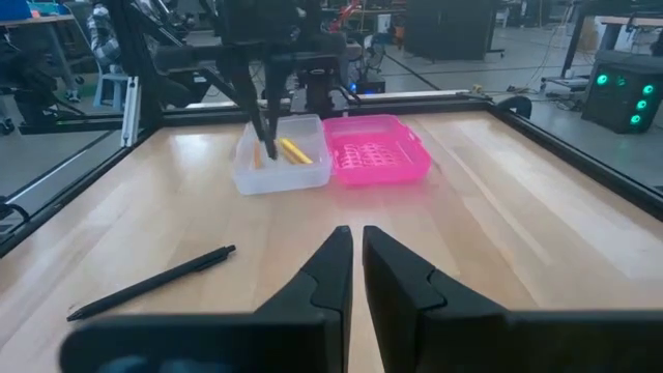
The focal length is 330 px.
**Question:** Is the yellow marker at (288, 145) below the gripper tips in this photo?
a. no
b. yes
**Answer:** a.

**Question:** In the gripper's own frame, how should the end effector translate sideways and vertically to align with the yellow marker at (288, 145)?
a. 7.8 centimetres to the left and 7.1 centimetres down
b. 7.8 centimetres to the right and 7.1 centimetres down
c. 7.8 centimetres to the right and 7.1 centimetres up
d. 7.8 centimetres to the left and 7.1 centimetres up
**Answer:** a.

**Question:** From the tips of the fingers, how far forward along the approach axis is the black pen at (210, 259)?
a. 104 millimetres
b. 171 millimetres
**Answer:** b.

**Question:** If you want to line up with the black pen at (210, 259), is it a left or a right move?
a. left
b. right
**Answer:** a.

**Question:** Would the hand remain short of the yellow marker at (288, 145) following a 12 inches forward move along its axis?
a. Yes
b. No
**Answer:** a.

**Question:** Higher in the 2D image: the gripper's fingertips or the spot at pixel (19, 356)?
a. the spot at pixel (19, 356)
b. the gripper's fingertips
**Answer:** b.

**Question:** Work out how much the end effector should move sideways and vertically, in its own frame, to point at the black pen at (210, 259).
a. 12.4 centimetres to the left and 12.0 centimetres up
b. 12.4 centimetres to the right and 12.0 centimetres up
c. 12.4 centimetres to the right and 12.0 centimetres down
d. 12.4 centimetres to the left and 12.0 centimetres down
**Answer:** d.

